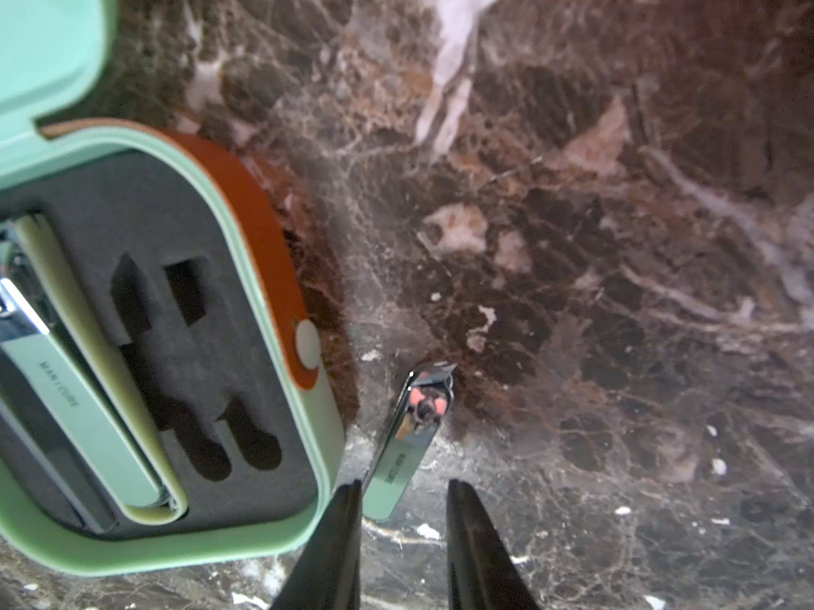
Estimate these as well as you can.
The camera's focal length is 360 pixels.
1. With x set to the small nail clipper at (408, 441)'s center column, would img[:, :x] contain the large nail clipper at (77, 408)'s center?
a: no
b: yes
b
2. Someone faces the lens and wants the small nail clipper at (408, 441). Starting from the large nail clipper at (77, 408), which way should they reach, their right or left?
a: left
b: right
a
